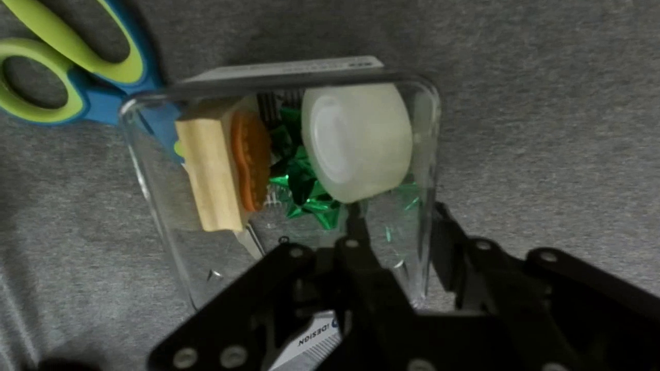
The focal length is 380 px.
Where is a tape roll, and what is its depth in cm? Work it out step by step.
Position in the image: (371, 142)
Edges: (353, 85), (361, 199)
Size in the image = √((361 − 353)² + (199 − 85)²) = 114 px
True size ≈ 4.5 cm
Depth = focal length × true size / size in the image = 380 × 4.5 / 114 = 15.0 cm
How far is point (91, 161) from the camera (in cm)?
20.7
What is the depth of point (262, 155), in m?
0.179
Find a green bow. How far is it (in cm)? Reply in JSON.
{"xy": [319, 209], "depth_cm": 20.4}
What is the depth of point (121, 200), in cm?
22.0
